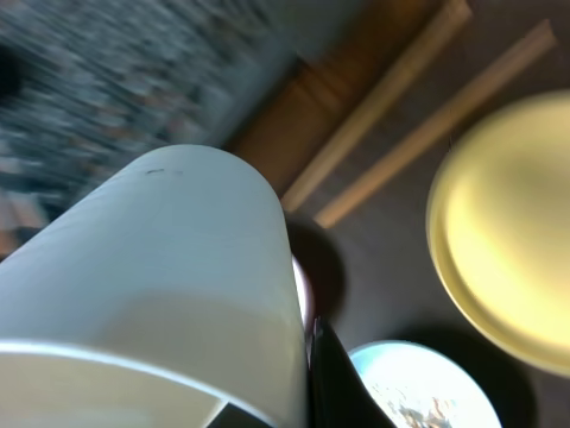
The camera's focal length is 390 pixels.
<question>Quick one: the spot at (151, 222) nearer the lens than the spot at (466, 394)?</question>
<answer>Yes.</answer>
<question>closer one? the spot at (268, 159) / the spot at (413, 137)</question>
<answer>spot at (413, 137)</answer>
<question>How far is it from the spot at (464, 131) over to the spot at (469, 257) (centimetres)? Digits only.</question>
<answer>10.1</answer>
<question>Say the depth of the spot at (469, 257). (in centimetres) Digits only.</question>
<answer>28.6</answer>
